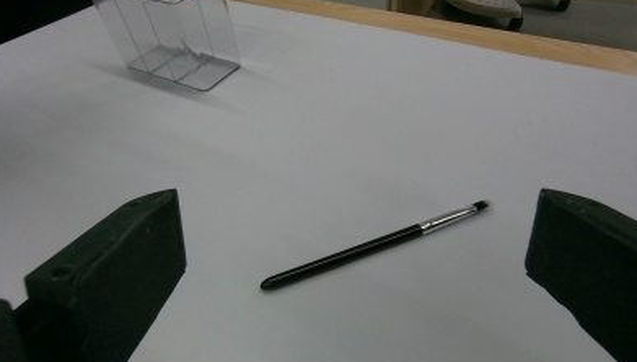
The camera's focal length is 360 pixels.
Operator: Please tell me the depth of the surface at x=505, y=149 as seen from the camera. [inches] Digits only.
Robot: 10.6
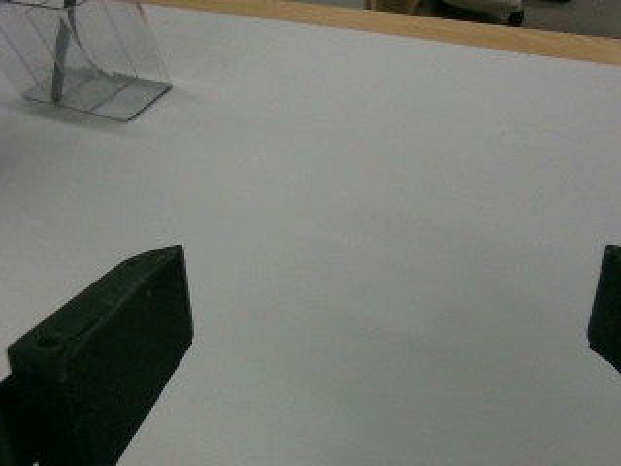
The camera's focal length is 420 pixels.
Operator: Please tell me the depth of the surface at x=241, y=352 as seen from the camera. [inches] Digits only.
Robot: 8.0
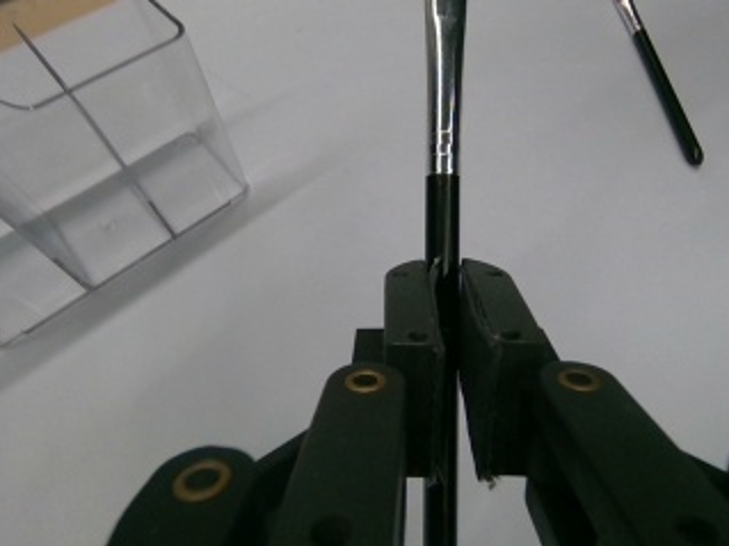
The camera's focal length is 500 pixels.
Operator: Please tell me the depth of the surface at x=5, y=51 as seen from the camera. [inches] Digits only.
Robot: 12.5
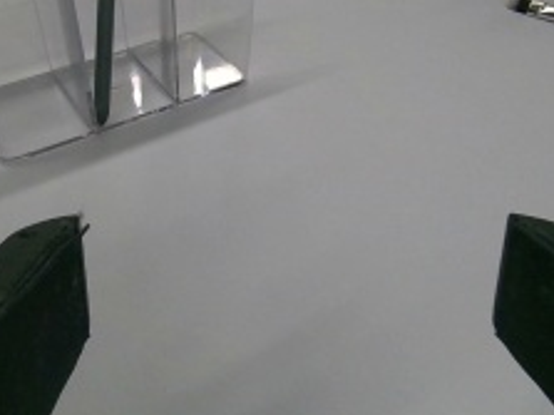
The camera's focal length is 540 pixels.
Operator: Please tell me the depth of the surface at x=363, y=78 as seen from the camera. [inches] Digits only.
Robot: 11.4
